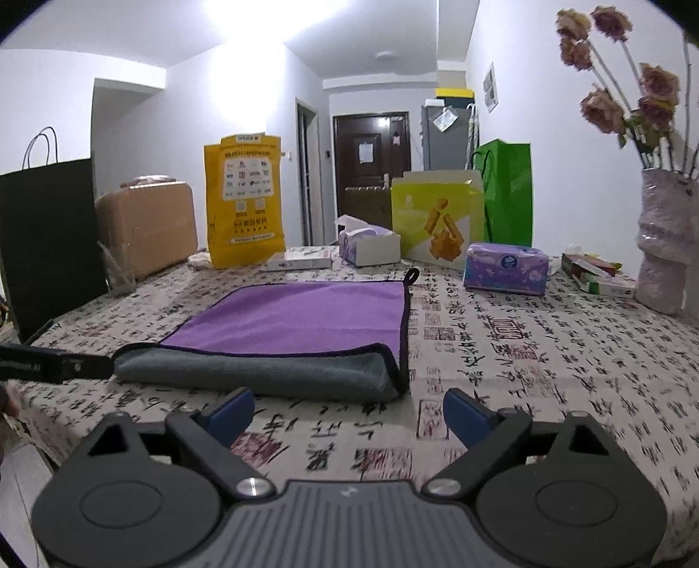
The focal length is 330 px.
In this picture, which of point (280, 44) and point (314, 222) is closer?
point (280, 44)

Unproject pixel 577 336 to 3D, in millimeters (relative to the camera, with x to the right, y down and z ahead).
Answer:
(268, 26, 318)

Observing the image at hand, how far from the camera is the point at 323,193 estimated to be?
441.0cm

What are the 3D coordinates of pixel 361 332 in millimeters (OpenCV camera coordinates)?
(11, 19, 351)

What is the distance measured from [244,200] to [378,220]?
0.821 meters

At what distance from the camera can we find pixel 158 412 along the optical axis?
8.99 inches

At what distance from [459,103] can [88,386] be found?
3.505 m

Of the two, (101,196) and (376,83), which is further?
(376,83)

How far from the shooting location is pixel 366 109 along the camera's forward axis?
4211 millimetres

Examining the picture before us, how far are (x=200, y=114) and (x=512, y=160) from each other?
333.9 cm

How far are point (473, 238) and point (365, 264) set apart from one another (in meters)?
0.221

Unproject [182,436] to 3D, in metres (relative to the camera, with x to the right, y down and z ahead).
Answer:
(-0.043, 0.031, 0.070)

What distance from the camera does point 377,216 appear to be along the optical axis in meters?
1.382

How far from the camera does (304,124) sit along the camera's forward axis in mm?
3758

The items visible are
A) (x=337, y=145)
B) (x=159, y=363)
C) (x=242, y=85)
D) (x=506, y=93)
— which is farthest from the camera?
(x=337, y=145)

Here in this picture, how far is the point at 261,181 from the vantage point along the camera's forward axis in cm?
66.9

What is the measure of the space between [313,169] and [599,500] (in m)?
4.518

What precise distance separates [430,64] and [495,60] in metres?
2.276

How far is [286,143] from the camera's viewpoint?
10.275 feet

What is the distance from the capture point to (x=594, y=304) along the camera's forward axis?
40.7 centimetres

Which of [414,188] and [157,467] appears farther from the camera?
[414,188]

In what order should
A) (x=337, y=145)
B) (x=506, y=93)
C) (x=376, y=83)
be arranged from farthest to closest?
(x=337, y=145) > (x=376, y=83) > (x=506, y=93)

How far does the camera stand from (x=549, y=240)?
3.874 ft
